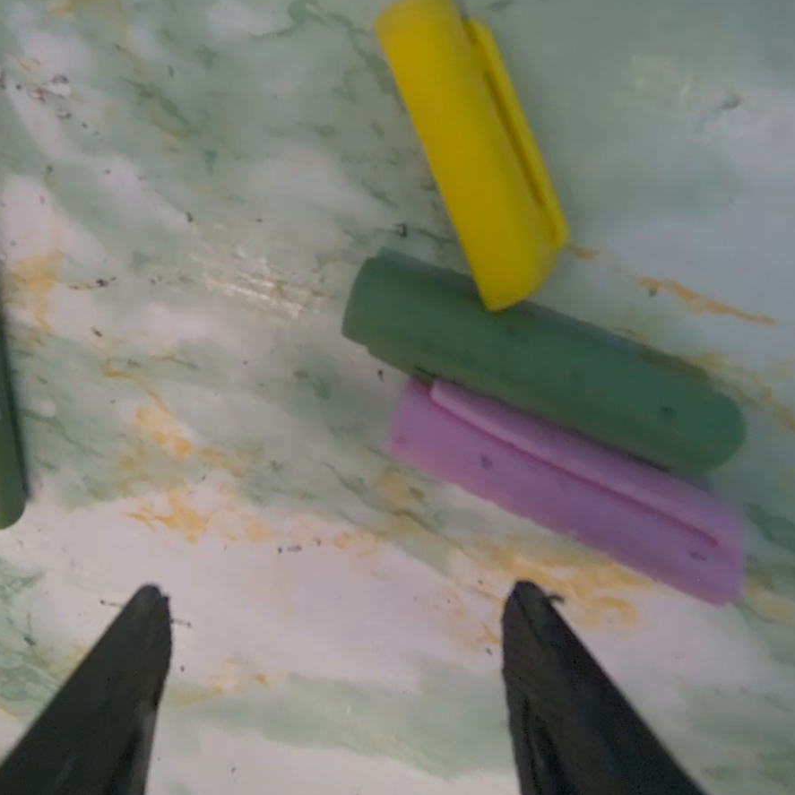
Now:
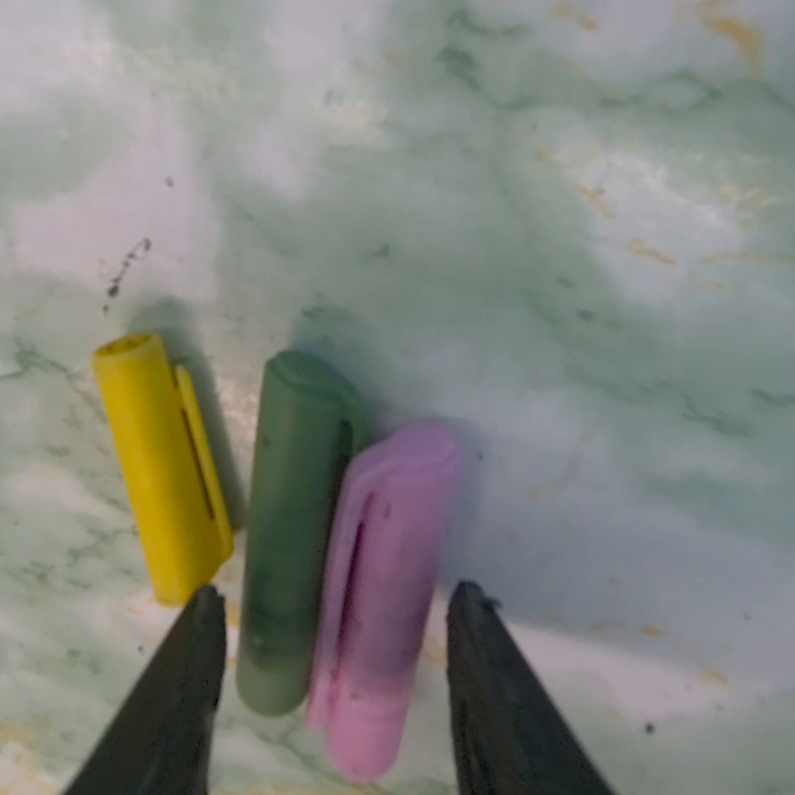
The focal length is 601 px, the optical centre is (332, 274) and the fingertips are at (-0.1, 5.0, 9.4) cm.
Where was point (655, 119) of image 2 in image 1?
out of view
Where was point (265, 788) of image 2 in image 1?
[495, 538]
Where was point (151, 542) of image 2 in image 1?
[475, 223]
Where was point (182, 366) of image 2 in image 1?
[490, 17]
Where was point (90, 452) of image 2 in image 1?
[361, 131]
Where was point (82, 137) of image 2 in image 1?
out of view
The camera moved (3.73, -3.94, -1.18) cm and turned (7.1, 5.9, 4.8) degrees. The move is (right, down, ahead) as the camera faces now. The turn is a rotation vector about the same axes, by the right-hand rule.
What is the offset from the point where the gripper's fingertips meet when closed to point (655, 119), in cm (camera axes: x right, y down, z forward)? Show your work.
Match in image 1: out of view, so can't triangulate
Depth by eye ≈ 7.8 cm
Right of the camera = (x - centre x) × depth / focal length = (655 - 332) × 7.8 / 601 = 4.2 cm
Down from the camera = (y - centre y) × depth / focal length = (119 - 274) × 7.8 / 601 = -2.0 cm
Offset = (right, down, depth) - fingertips = (4.2, -2.0, 7.8) - (-0.1, 5.0, 9.4) = (4.3, -7.0, -1.6) cm
Would closing now pinch that exact spot? no
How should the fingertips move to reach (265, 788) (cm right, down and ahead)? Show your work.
Match in image 1: (495, 538)
Lens distortion: small
With the camera's turn undone = (495, 538) rotated by (-7.1, -5.9, -4.8) degrees = (464, 611)
Disparity in x = 464 - 265 = 199 px
Pixels from centre = 464 - 332 = 132 px
Depth = (focal length × move right - pixels from centre × move ahead) / disparity = (601 × 3.73 - 132 × (-1.18)) / 199 = (2241.73 - (-155.76)) / 199 = 2397.49 / 199 = 12.0 cm
Right of the camera ≈ -1.4 cm
Down from the camera ≈ 9.6 cm
Offset = (right, down, depth) - fingertips = (-1.4, 9.6, 12.0) - (-0.1, 5.0, 9.4) = (-1.3, 4.6, 2.6) cm
Would closing now pinch that exact spot? no
